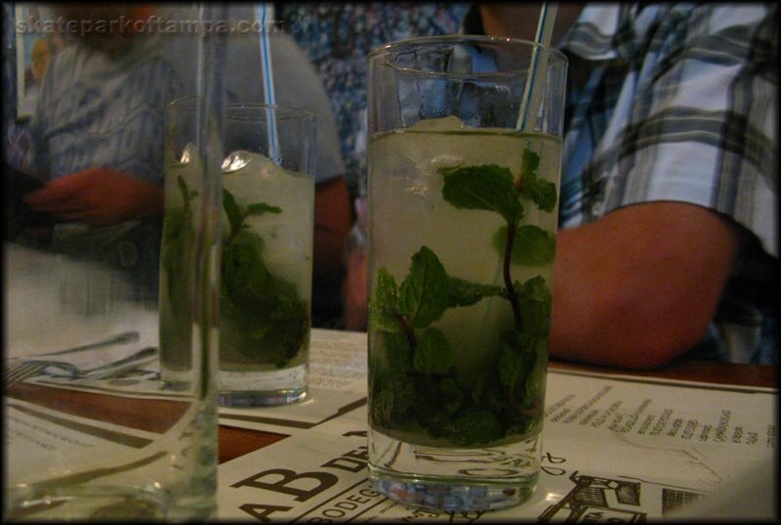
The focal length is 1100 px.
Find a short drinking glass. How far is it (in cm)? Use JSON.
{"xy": [245, 251], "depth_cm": 50.1}
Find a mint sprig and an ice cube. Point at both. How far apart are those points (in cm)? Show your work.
Mint sprig: at (431, 296), depth ~ 35.4 cm
Ice cube: at (439, 124), depth ~ 36.2 cm
Difference across the image ~ 5.6 cm
Depth difference = 36.2 - 35.4 = 0.8 cm
Straight-line distance = sqrt(difference across the image**2 + depth difference**2) = sqrt(5.6**2 + 0.8**2) = 5.7 cm
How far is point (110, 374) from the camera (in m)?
0.324
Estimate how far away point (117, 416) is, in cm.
32.0
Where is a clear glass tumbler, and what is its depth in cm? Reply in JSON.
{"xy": [462, 267], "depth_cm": 35.6}
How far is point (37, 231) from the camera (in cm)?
32.2
